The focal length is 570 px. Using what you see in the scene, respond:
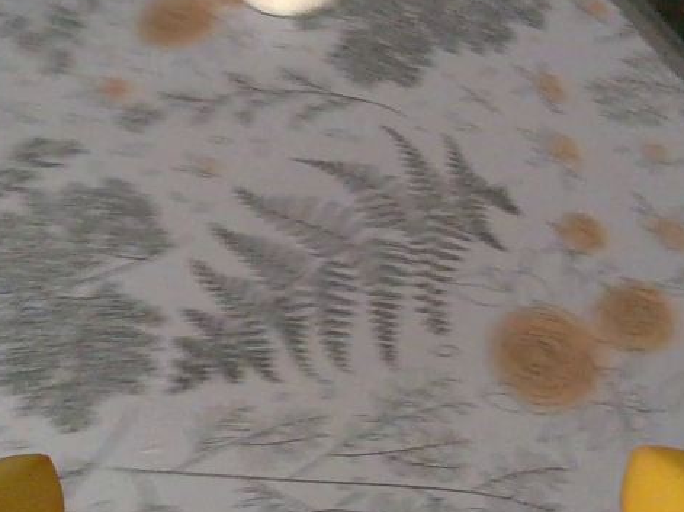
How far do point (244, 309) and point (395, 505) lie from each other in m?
0.09

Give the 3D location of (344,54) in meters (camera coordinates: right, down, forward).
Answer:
(0.001, -0.099, 0.281)

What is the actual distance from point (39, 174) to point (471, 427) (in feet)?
0.68

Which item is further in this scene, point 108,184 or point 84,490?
point 108,184

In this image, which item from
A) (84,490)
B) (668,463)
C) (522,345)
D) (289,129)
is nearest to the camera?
(668,463)

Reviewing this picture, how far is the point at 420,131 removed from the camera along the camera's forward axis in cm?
25.9

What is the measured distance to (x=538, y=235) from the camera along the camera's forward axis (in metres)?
0.24

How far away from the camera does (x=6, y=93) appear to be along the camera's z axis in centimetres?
26.8

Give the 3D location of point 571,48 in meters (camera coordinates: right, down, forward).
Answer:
(0.114, -0.104, 0.284)

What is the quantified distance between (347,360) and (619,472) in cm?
10.2

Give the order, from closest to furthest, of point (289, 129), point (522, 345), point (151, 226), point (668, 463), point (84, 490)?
point (668, 463) < point (84, 490) < point (522, 345) < point (151, 226) < point (289, 129)

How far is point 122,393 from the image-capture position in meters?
0.20

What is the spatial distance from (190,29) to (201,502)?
22.3cm

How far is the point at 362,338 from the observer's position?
0.21 metres

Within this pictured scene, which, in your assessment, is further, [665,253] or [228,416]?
[665,253]

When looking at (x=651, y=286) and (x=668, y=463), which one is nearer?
(x=668, y=463)

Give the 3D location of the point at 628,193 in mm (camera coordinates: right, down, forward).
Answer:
(124, -27, 246)

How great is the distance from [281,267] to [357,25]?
0.14 m

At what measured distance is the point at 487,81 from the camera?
0.27 m

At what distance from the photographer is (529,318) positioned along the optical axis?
21.9 cm

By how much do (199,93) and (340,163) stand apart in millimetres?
78

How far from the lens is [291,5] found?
286 mm

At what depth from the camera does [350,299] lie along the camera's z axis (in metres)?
0.22
